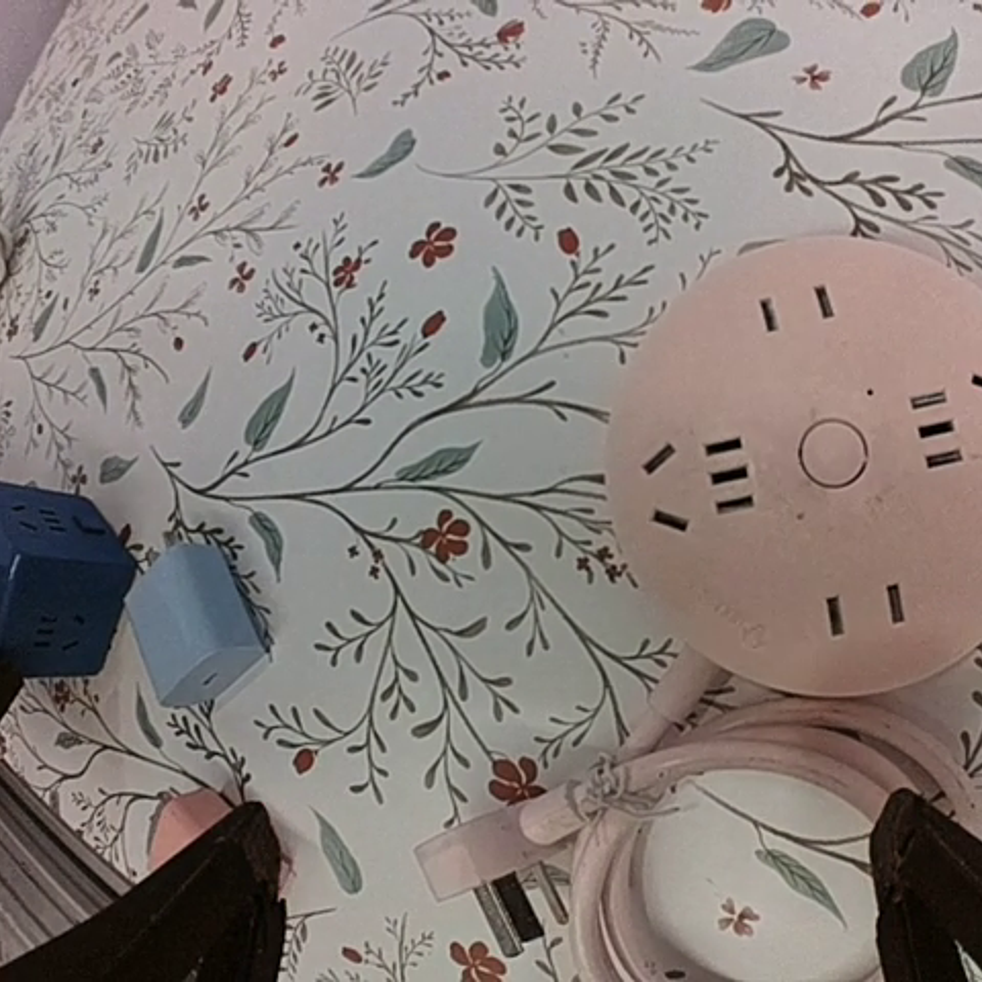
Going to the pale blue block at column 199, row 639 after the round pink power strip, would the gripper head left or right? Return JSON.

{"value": "left"}

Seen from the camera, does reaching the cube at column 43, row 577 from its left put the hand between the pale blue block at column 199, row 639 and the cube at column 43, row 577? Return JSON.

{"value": "no"}

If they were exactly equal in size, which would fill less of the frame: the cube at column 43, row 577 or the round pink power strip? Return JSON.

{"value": "the cube"}

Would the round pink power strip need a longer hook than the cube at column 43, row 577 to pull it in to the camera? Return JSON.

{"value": "no"}

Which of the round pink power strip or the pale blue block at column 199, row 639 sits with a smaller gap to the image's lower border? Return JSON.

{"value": "the pale blue block"}

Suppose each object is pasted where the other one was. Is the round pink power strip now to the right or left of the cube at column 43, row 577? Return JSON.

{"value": "left"}

